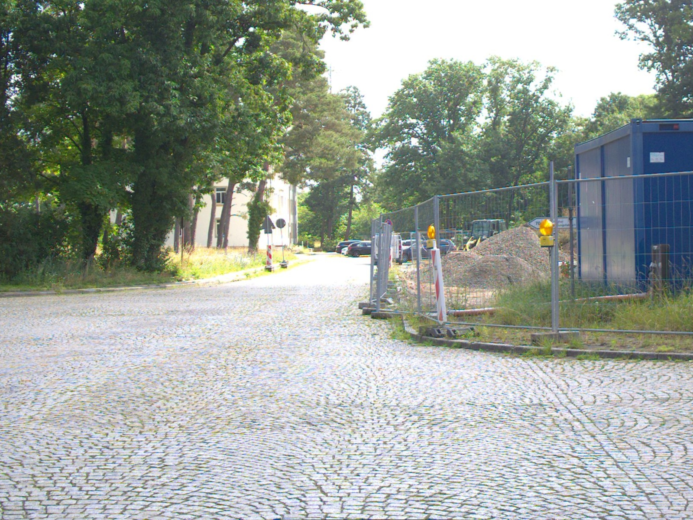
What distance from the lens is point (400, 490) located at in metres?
8.82

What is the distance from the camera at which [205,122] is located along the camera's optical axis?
176 feet

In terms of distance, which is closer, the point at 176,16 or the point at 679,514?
the point at 679,514

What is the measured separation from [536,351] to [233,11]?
34.1m

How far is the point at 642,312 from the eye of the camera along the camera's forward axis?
766 inches

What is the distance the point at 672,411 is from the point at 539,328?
9322 millimetres

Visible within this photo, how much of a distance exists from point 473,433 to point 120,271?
143 feet

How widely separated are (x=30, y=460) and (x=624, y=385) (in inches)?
253

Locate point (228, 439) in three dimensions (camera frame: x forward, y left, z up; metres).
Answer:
(11.03, 0.87, -1.32)

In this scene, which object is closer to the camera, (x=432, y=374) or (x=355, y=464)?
(x=355, y=464)

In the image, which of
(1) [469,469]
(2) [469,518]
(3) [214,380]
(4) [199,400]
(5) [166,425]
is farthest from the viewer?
(3) [214,380]

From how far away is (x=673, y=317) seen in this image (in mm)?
18843

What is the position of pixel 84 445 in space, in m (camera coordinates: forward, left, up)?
(10.58, 1.86, -1.31)

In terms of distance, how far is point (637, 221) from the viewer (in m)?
22.8

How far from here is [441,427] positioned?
38.0ft

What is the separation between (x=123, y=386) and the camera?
589 inches

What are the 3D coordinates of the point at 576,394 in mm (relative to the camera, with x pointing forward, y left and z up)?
(13742, -2131, -1239)

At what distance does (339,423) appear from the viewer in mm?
11933

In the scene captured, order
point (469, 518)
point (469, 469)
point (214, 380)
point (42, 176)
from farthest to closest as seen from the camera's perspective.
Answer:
1. point (42, 176)
2. point (214, 380)
3. point (469, 469)
4. point (469, 518)

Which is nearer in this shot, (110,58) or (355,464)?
(355,464)

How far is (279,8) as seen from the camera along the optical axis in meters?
53.0

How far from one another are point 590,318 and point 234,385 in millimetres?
8018

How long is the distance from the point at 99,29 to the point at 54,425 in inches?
1636
